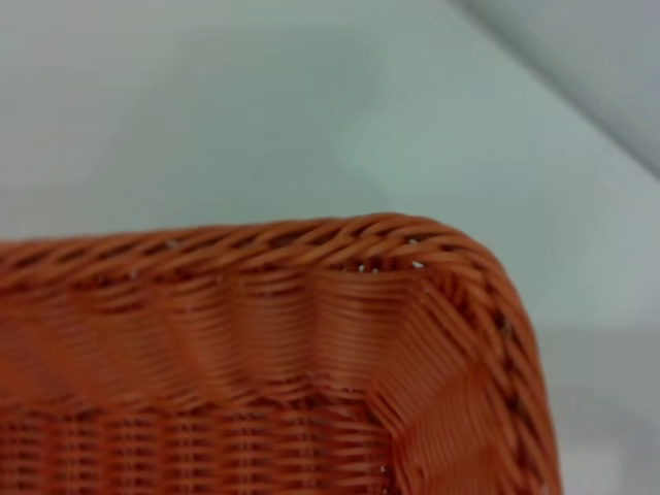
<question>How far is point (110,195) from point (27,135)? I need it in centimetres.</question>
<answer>5.5</answer>
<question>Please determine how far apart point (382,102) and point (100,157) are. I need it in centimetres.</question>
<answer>15.1</answer>
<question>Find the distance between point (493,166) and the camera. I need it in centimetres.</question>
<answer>34.1</answer>
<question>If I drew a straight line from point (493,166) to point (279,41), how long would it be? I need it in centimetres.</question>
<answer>13.8</answer>
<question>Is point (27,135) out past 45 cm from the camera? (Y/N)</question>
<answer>N.</answer>
